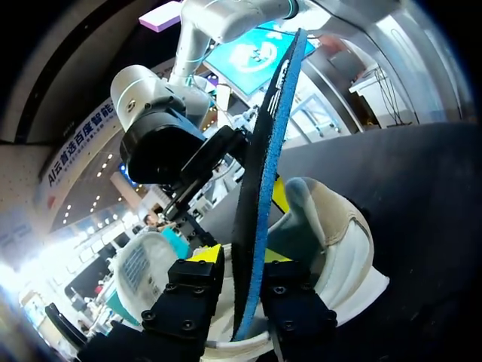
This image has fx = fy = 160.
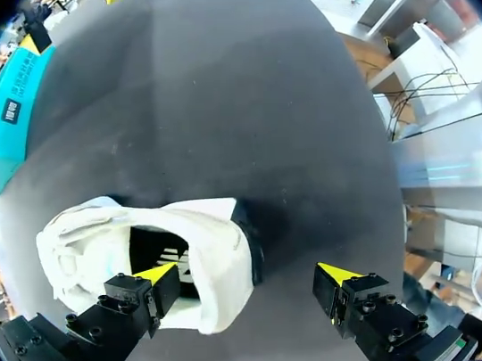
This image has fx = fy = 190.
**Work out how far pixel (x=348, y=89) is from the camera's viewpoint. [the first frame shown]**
Depth: 131 cm.

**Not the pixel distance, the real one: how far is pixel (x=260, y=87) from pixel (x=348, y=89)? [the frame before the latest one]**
That's roughly 112 cm.

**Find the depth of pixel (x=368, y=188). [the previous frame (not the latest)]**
Roughly 17 cm.

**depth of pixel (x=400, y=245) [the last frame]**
Close to 19 cm.

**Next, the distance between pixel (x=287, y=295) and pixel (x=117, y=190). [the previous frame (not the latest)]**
718 cm or so.

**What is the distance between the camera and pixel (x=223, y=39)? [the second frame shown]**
Around 21 cm.

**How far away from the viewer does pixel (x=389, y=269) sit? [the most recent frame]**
Somewhere near 19 cm.

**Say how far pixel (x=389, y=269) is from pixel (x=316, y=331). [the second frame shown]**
It's about 14 cm.

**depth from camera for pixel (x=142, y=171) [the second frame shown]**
Close to 19 cm.

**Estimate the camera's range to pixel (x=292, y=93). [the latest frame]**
Depth: 21 cm.

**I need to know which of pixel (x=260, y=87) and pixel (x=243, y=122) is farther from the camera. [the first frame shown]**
Looks like pixel (x=243, y=122).

